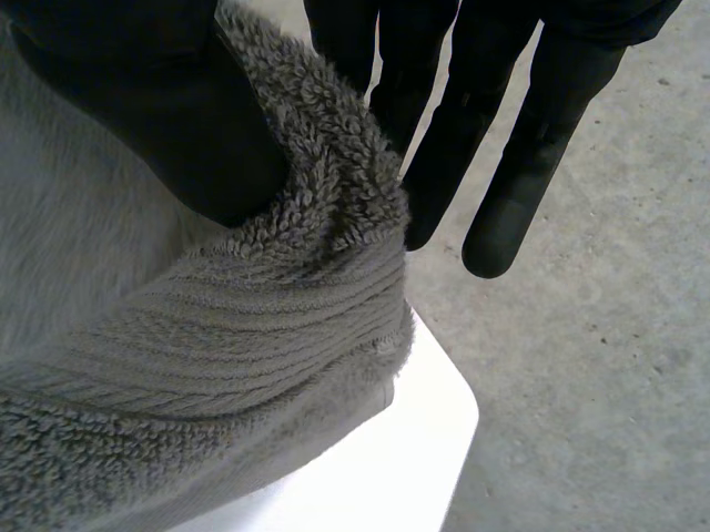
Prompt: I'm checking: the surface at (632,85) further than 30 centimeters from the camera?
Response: yes

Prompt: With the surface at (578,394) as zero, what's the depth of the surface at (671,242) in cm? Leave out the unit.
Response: -9.0

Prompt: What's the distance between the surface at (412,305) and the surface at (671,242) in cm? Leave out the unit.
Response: 36.8

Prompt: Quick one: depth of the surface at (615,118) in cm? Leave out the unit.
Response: 54.9

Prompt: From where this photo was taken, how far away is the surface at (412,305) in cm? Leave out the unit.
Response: 72.9

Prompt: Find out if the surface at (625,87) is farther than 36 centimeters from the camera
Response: yes

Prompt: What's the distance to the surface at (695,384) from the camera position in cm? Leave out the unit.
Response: 56.9

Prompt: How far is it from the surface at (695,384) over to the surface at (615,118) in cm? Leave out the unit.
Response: 36.4

